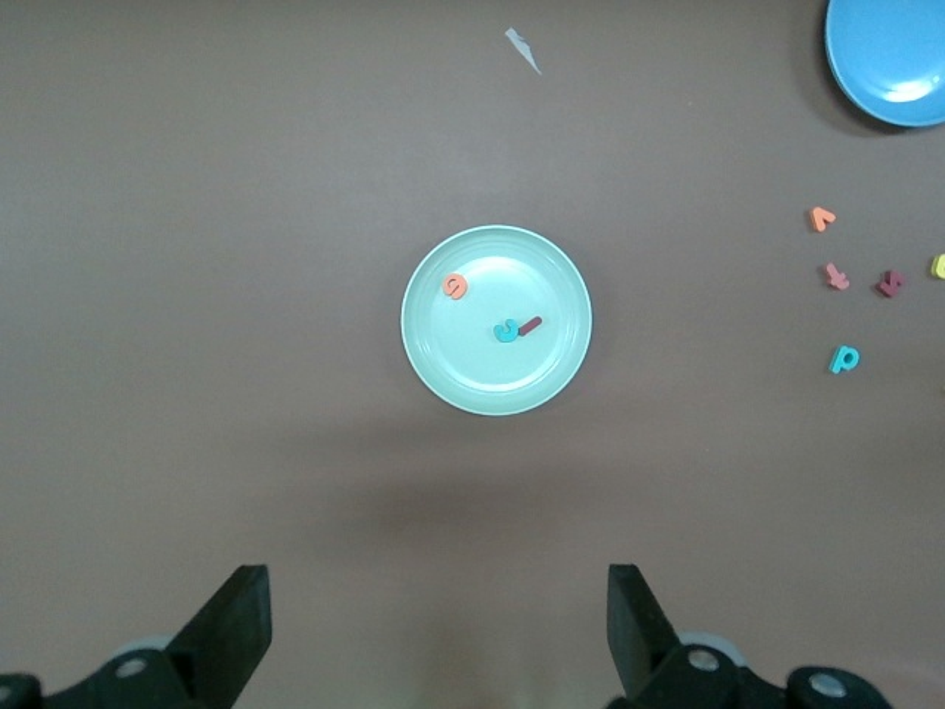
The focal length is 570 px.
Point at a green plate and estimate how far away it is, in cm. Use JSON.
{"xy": [520, 276], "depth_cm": 60.9}
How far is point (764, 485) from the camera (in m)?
0.653
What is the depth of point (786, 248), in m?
0.617
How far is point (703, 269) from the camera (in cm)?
61.7
